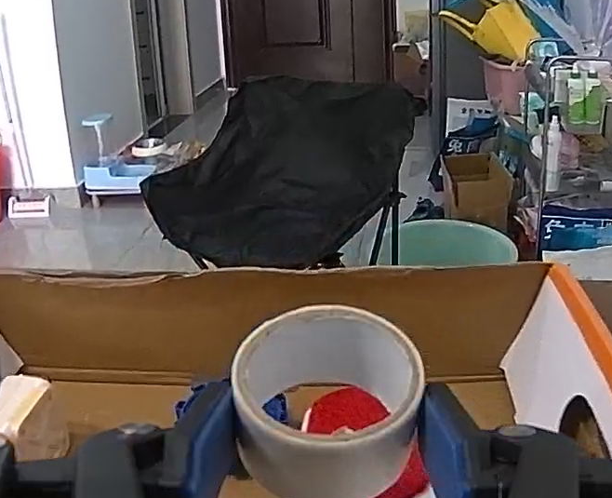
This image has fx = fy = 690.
how far apart the point at (412, 282) and the point at (359, 444)
(in metres) -> Best guess: 0.225 meters.
Between the point at (359, 444) and the point at (446, 142), how much farther out is the latter in metres? -> My estimate is 2.493 meters.
Roughly how far is the point at (446, 142) from the point at (503, 408) in the actual scene in metres? -> Somewhere around 2.370 meters.
